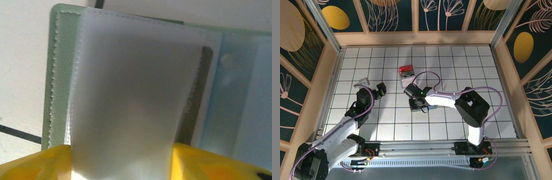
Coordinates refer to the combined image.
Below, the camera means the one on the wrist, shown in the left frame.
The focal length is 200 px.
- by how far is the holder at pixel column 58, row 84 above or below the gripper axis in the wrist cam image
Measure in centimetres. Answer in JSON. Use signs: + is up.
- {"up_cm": 3}
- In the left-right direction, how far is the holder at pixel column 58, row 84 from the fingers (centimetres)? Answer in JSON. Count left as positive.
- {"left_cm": 3}
